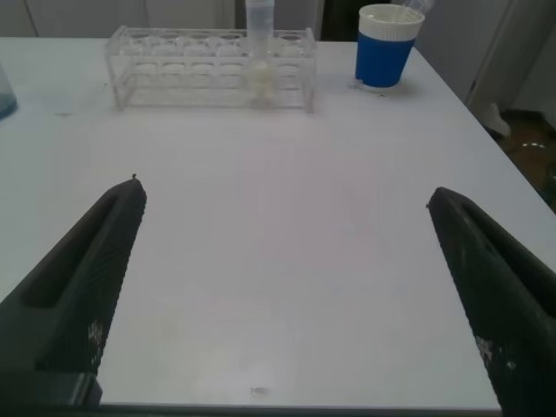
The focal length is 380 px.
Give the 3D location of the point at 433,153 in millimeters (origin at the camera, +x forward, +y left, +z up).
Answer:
(405, -163, 58)

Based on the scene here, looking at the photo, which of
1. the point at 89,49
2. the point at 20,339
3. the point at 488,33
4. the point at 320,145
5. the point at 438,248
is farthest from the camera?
the point at 488,33

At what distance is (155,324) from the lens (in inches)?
9.45

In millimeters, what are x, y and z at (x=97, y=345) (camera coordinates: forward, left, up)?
(83, 41, -31)

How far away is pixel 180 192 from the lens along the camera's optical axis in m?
0.337

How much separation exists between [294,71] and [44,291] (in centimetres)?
42.9

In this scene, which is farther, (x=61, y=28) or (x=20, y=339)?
(x=61, y=28)

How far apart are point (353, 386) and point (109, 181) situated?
0.891 feet

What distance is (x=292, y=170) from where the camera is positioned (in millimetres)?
369

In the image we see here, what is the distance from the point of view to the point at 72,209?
0.315 metres

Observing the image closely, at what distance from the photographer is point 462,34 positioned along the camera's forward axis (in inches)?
57.68

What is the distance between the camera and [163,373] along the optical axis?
0.217 m

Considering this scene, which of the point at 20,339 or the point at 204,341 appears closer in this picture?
the point at 20,339

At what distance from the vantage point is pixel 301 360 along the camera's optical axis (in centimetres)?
22.8

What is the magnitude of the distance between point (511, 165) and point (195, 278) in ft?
1.109

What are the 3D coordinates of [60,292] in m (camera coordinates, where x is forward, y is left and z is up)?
(0.078, 0.047, -0.018)

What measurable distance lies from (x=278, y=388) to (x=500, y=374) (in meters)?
0.152

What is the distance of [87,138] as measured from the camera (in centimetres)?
39.7

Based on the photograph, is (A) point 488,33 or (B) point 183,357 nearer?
(B) point 183,357

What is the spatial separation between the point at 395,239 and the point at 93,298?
266mm

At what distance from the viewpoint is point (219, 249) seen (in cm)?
29.0

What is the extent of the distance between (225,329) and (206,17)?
1073 millimetres

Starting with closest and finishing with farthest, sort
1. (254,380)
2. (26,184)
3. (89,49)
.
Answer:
(254,380), (26,184), (89,49)
